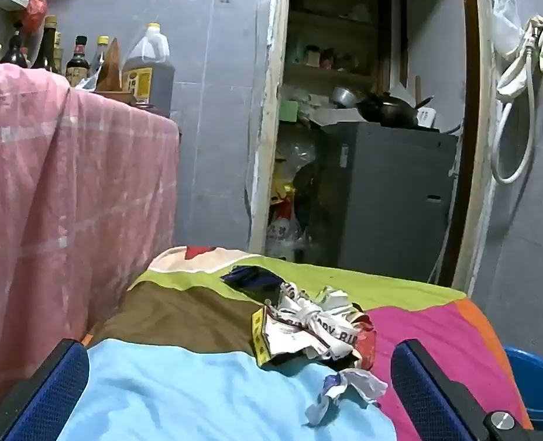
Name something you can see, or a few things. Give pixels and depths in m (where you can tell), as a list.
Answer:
- cloth-covered table [211, 437]: 0.214 m
- small white wad [343, 393]

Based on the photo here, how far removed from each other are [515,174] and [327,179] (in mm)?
857

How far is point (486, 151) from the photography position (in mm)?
1003

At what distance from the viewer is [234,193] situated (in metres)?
0.960

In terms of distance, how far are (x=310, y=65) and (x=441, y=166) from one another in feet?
3.789

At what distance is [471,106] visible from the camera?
106.0 centimetres

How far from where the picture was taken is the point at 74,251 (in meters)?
0.315

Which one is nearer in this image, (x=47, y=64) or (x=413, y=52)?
(x=47, y=64)

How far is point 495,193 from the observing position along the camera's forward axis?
3.341ft

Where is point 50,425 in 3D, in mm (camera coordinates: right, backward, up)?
(-58, -70, -54)

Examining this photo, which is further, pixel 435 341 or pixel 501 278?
pixel 501 278

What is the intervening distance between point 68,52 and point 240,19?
0.494 metres

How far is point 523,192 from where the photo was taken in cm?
95.6

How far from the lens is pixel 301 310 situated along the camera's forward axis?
0.343 meters

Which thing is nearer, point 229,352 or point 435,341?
point 229,352

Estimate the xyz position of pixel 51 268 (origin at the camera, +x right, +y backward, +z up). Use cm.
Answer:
(-19.0, -26.6, -4.0)

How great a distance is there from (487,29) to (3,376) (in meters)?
1.435

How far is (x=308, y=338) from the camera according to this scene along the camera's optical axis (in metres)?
0.311
